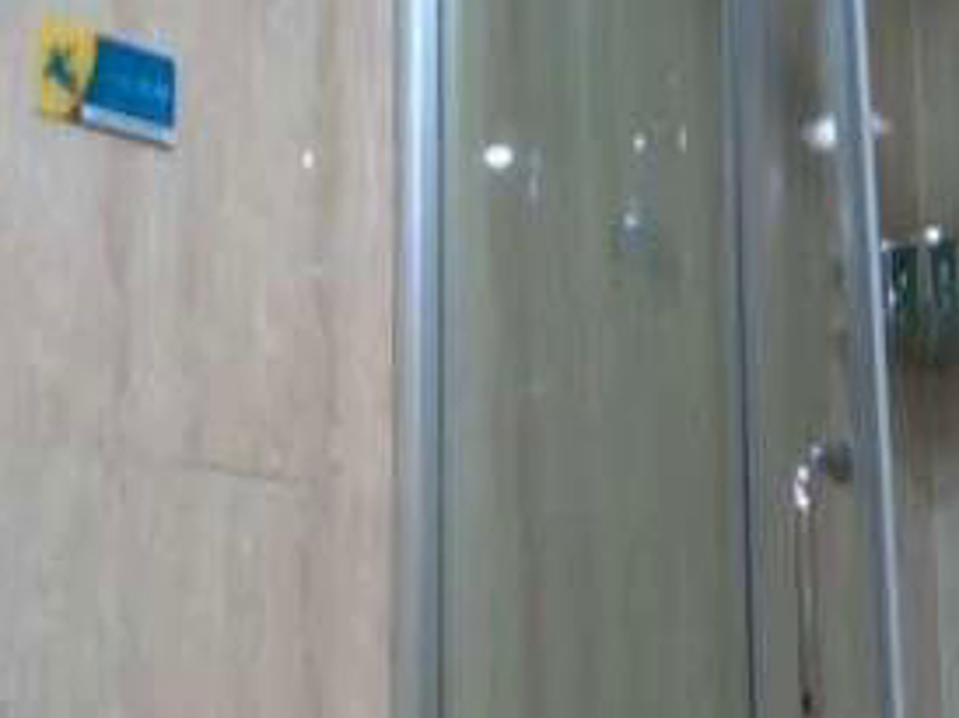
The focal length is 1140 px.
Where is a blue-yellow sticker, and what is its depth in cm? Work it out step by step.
Location: (92, 78)
Edge pixels: (39, 65), (172, 96)
Size in pixels = √((172 − 39)² + (96 − 65)²) = 137 px
Physical size ≈ 11.2 cm
Depth = focal length × physical size ÷ size in pixels = 1140 × 11.2 ÷ 137 = 93.2 cm
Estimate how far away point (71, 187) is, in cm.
94.3
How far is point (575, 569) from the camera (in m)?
0.935
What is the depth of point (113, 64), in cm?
97.1
